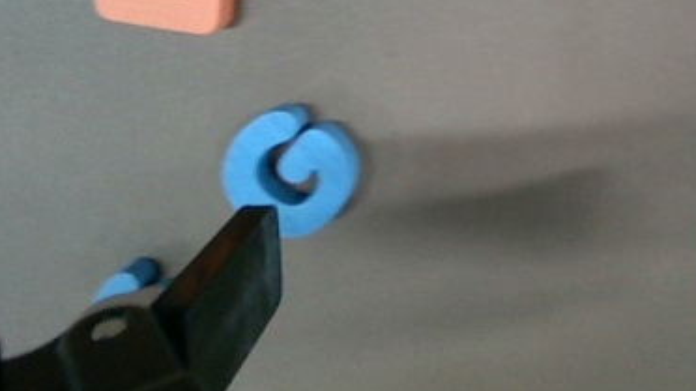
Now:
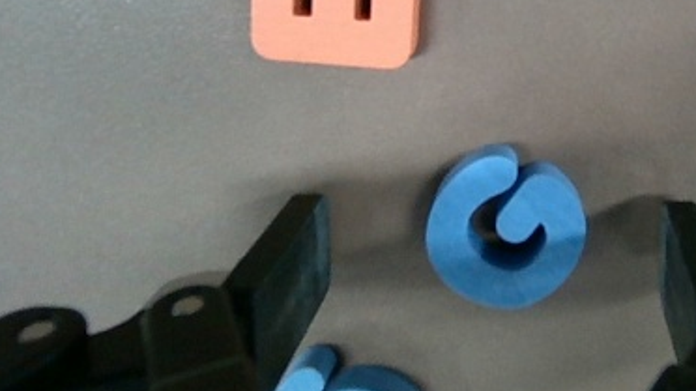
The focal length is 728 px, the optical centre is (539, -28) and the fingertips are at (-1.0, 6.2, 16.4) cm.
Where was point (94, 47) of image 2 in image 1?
out of view
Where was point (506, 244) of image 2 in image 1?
[285, 183]
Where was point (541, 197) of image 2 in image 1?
[315, 148]
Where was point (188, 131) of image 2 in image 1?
[46, 74]
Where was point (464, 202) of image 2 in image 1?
[253, 147]
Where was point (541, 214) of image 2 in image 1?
[315, 162]
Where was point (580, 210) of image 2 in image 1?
[353, 162]
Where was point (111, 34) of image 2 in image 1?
out of view
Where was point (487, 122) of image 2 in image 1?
[288, 84]
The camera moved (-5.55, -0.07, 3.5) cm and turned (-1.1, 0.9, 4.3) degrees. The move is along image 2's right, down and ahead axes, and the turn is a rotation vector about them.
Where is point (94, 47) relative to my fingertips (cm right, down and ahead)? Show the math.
Match in image 1: out of view, so can't triangulate
Depth ≈ 14.9 cm
Right of the camera = (x − centre x) × depth / focal length = (94 − 539) × 14.9 / 728 = -9.1 cm
Down from the camera = (y − centre y) × depth / focal length = (47 − (-28)) × 14.9 / 728 = 1.5 cm
From the fingertips = (right, down, depth) − fingertips = (-9.1, 1.5, 14.9) − (-1.0, 6.2, 16.4) = (-8.1, -4.7, -1.5) cm
Between the fingers? no
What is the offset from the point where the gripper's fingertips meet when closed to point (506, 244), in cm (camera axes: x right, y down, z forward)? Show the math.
Match in image 1: (285, 183)
Lens distortion: small
Corrected for the turn = (285, 183) rotated by (1.1, -0.9, -4.3) degrees = (290, 188)
Disparity in x = 290 − 506 = -216 px
Pixels from centre = 290 − 539 = -249 px
Depth = (focal length × move right − pixels from centre × move ahead) / disparity = (728 × (-5.55) − (-249) × 3.5) / (-216) = (-4040.4 − (-871.5)) / (-216) = -3168.9 / (-216) = 14.7 cm
Right of the camera = (x − centre x) × depth / focal length = (506 − 539) × 14.7 / 728 = -0.7 cm
Down from the camera = (y − centre y) × depth / focal length = (244 − (-28)) × 14.7 / 728 = 5.5 cm
From the fingertips = (right, down, depth) − fingertips = (-0.7, 5.5, 14.7) − (-1.0, 6.2, 16.4) = (0.3, -0.7, -1.7) cm
Between the fingers? yes
